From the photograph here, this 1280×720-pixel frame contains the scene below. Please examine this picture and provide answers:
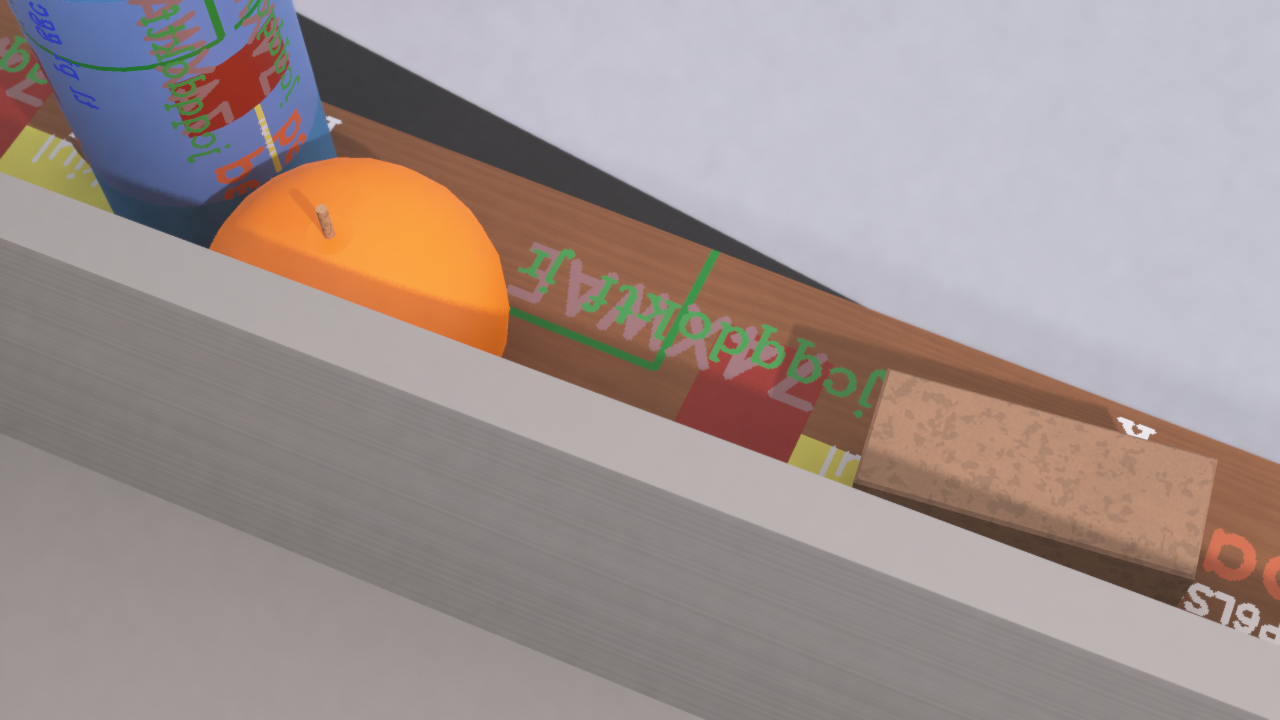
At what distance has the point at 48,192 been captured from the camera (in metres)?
0.336

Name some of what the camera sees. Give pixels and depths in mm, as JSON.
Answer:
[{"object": "box", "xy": [1041, 483], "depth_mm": 389}]

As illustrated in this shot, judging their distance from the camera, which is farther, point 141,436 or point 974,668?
point 141,436

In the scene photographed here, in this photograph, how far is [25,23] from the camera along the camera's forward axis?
38.4 centimetres

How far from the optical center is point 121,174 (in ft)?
1.390

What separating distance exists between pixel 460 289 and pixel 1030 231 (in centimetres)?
117.0

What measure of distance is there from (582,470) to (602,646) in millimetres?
90

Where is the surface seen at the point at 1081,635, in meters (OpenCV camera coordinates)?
(0.072, 0.045, 0.290)

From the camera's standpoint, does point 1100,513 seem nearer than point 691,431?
No

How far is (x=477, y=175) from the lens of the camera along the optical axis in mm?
482

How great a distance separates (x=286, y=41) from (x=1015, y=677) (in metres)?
0.222

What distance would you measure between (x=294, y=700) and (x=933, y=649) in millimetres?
164

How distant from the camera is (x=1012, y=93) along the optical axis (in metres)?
1.576

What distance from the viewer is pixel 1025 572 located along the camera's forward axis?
29.5 cm

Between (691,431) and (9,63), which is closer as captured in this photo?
(691,431)

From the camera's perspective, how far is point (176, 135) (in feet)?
1.332

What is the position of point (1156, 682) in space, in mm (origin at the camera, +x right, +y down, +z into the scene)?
(84, 52, 288)

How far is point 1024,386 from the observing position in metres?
0.448
